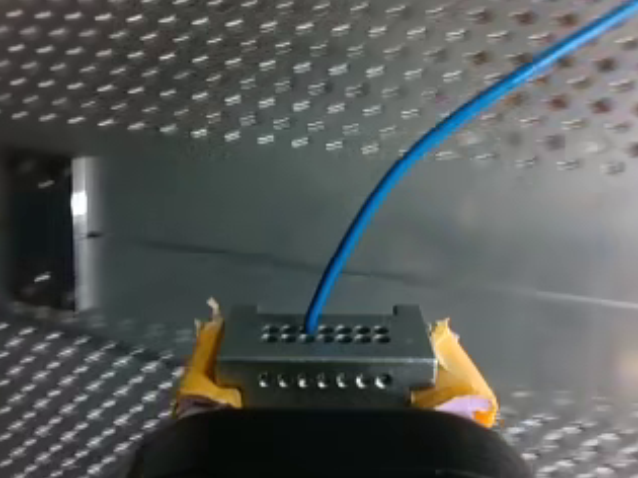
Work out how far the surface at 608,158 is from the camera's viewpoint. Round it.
12in.
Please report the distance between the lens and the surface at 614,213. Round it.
Depth: 12in.
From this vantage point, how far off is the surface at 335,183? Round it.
About 13in from the camera.
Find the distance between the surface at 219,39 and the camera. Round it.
That's 13in.
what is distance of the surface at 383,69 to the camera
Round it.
Roughly 13in from the viewpoint.
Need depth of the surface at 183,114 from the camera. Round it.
Roughly 14in.
